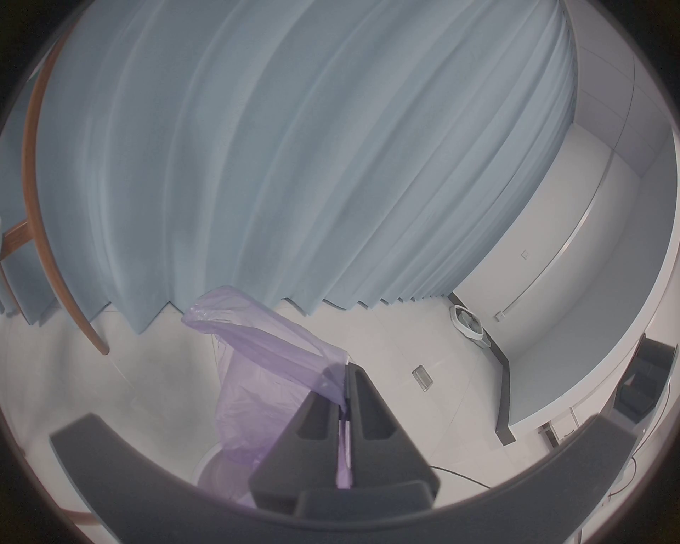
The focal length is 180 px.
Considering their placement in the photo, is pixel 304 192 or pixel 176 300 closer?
pixel 304 192

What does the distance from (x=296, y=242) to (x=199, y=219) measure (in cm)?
20.1

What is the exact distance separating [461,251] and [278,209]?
3.834 feet

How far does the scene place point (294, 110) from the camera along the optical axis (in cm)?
26.2

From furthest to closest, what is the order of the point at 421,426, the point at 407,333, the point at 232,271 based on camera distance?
the point at 407,333 > the point at 421,426 > the point at 232,271

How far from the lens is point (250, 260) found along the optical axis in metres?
0.448

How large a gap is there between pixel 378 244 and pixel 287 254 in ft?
1.175

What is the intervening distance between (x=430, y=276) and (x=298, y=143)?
42.60 inches

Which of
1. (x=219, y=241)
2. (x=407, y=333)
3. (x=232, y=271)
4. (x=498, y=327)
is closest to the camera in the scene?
(x=219, y=241)

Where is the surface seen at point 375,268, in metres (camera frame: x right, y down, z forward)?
(0.143, -0.016, 0.712)

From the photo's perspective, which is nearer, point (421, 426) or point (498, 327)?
point (421, 426)

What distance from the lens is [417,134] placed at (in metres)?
0.376

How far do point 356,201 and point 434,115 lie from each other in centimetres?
31.6

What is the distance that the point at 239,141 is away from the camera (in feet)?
0.700

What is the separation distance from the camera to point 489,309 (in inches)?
63.84

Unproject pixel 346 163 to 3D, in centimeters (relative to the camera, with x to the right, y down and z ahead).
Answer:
(1.3, -20.4, 31.2)

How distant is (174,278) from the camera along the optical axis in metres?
0.355

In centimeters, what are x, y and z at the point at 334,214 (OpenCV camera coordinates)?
(-1.5, -16.4, 50.4)

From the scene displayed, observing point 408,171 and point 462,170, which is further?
point 462,170

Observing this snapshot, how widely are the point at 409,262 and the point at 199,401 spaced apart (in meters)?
0.898

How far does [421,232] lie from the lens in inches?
28.27

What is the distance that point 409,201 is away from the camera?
0.565 m

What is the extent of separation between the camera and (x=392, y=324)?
99.7 centimetres
